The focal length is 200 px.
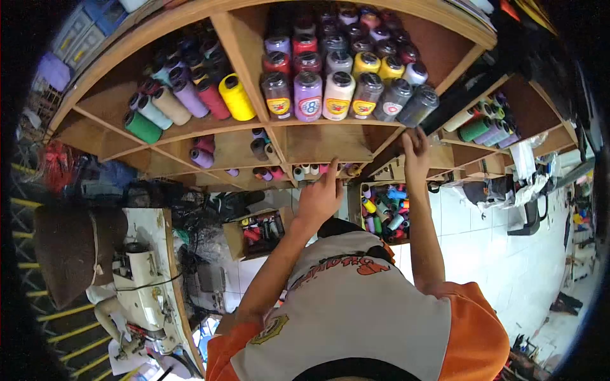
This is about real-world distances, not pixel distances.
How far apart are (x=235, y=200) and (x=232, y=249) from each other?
41.5 centimetres

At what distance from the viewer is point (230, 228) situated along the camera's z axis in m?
1.06

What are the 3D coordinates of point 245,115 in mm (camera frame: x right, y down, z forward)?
(-123, -156, 342)

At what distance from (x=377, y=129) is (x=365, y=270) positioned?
0.55 meters

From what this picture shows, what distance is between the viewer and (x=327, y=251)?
42.8 centimetres

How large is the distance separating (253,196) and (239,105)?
3.600 feet

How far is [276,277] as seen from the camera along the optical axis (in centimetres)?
33.9

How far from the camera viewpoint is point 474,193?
4.173ft

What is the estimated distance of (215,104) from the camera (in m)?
0.32

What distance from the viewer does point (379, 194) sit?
3.696 ft

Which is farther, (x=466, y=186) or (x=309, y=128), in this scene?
(x=466, y=186)

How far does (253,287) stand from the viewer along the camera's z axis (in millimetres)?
342

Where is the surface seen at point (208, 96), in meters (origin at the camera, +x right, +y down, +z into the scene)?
(-0.185, -0.182, 0.292)

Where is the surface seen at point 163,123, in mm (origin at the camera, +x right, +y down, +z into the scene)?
(-342, -168, 340)

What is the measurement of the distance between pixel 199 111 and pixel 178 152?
0.978 feet

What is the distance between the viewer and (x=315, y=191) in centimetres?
37.8

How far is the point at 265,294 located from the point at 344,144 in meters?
0.56

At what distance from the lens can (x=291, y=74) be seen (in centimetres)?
26.4

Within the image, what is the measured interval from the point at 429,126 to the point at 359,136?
0.938 ft
